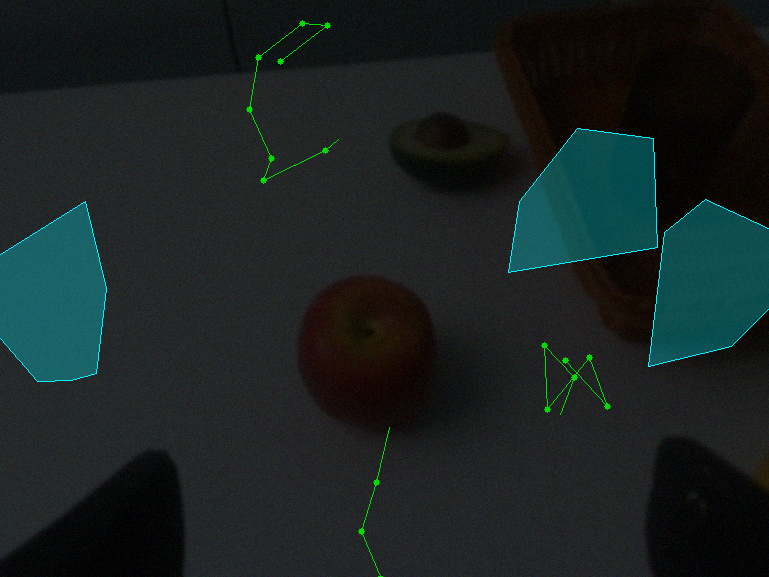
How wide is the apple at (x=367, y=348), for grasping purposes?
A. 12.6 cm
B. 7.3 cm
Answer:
B. 7.3 cm
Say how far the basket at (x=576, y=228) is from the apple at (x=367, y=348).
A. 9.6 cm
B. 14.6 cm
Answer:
B. 14.6 cm
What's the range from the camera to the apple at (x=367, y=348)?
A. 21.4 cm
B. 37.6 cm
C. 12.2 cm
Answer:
B. 37.6 cm
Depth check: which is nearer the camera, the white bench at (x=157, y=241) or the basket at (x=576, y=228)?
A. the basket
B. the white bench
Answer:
A. the basket
